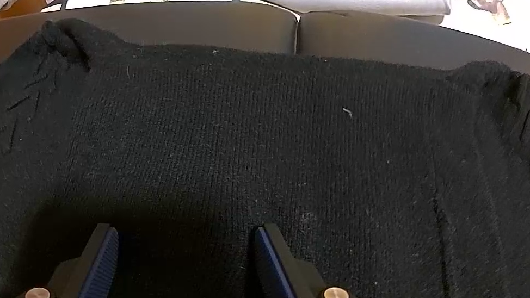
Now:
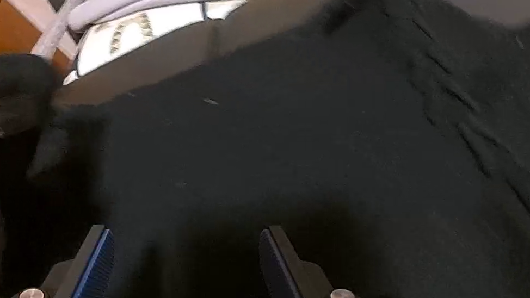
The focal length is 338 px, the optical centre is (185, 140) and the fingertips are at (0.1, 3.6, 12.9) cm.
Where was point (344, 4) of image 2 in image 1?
[496, 77]
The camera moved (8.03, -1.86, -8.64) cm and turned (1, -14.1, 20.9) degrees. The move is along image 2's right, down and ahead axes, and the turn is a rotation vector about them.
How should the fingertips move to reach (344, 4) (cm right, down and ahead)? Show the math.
In image 1: (496, 77)
Lens distortion: too large to triangulate
Depth by eye ≈ 18.0 cm
Right of the camera ≈ 9.9 cm
Down from the camera ≈ -8.5 cm
Offset = (right, down, depth) - fingertips = (9.9, -8.5, 18.0) - (0.1, 3.6, 12.9) = (9.8, -12.1, 5.1) cm
Would the fingertips close on that exact spot? no
